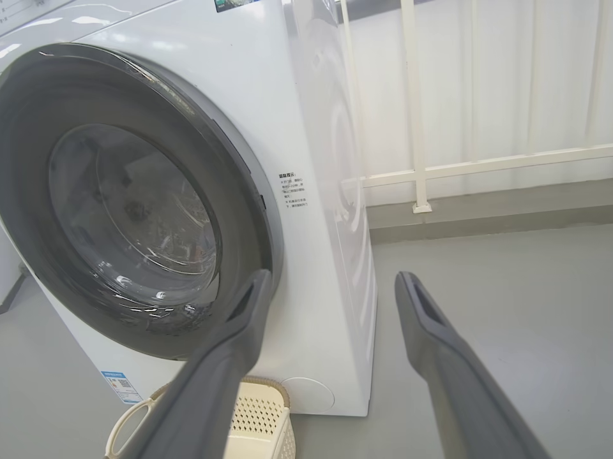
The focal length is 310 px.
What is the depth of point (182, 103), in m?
0.328
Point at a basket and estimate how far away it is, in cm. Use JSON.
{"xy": [260, 434], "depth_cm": 57.2}
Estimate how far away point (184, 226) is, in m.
0.497
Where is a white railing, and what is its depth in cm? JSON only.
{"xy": [419, 174], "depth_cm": 110.8}
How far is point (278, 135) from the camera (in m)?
0.367
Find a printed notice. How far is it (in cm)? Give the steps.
Location: (294, 196)
Edges: (290, 172), (295, 207)
Size in the image = √((295 − 290)² + (207 − 172)²) = 35 px
True size ≈ 4.5 cm
Depth = focal length × true size ÷ size in the image = 310 × 4.5 ÷ 35 = 39.9 cm
